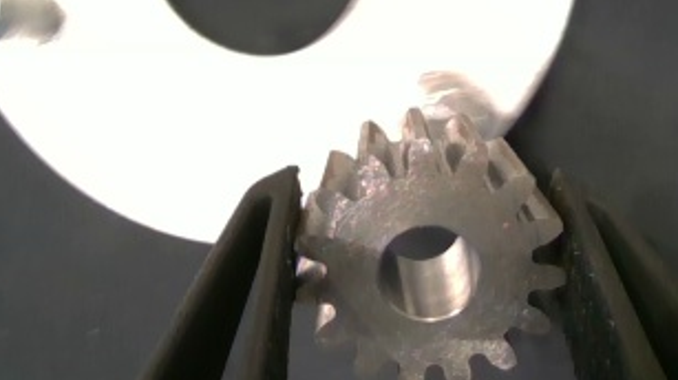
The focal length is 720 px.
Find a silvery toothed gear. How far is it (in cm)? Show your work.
Pixel: (429, 215)
Edge pixels: (420, 111), (439, 368)
Size in the image = sqrt((439 - 420)^2 + (368 - 111)^2) = 258 px
Real size: about 4.0 cm
Distance from the camera = focal length * real size / size in the image = 720 * 4.0 / 258 = 11.2 cm
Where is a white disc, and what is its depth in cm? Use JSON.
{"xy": [164, 118], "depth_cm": 16.4}
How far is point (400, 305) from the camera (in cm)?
11.1
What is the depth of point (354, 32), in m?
0.160
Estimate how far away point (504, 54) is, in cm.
16.2
